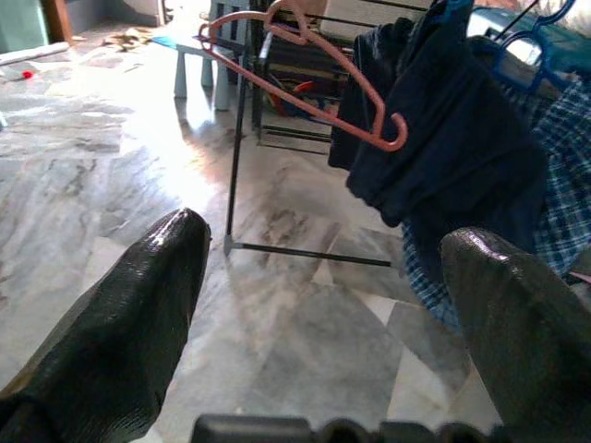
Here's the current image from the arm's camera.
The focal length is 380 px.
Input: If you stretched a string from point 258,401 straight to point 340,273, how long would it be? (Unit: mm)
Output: 446 mm
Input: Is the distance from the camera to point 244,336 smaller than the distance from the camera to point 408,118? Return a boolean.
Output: false
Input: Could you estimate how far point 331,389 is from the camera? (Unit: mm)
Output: 850 mm
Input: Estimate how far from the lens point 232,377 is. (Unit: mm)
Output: 838 mm
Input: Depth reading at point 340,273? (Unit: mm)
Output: 1122 mm
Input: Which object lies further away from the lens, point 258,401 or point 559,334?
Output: point 258,401
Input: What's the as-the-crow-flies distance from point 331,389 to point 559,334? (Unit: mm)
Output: 869 mm
